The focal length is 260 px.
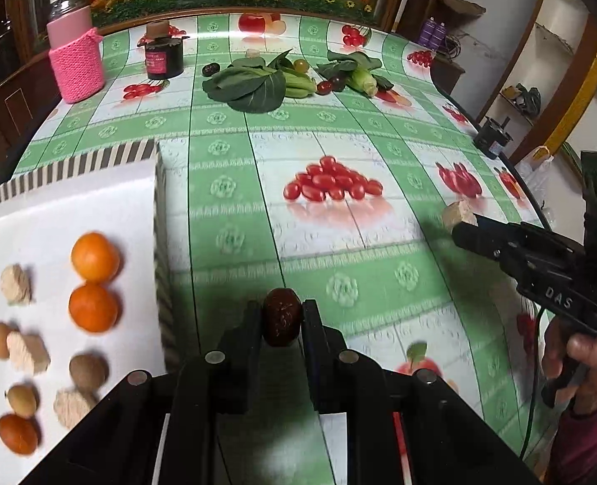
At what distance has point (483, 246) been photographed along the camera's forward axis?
0.146m

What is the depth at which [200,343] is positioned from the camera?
5.26 inches

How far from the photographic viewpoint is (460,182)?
0.283 m

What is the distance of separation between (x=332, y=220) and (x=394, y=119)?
0.228 meters

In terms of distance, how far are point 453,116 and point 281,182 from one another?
456mm

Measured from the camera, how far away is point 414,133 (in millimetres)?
316

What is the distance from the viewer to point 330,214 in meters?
0.202

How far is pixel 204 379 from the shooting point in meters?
0.067

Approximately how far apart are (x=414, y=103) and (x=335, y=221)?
35.1 cm

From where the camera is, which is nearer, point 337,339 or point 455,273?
point 337,339

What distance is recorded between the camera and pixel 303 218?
0.194 meters

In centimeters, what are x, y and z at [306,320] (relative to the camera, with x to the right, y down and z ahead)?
(0.4, 3.2, 10.4)

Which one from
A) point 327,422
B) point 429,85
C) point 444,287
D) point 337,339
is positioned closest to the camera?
point 337,339

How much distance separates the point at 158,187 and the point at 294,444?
179mm

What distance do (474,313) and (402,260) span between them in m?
0.088

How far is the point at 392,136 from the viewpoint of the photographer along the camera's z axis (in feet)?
0.956

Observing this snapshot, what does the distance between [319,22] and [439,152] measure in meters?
0.348

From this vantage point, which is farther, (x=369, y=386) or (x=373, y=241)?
(x=373, y=241)

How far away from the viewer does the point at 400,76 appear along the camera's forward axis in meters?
0.456

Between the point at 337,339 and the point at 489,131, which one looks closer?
the point at 337,339

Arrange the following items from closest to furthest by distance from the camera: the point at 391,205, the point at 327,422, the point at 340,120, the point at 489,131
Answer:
the point at 327,422, the point at 391,205, the point at 340,120, the point at 489,131

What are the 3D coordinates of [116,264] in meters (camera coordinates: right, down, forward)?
(-0.110, 0.014, 0.128)

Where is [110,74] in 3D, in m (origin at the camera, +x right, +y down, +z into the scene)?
(-0.314, -0.288, 0.278)
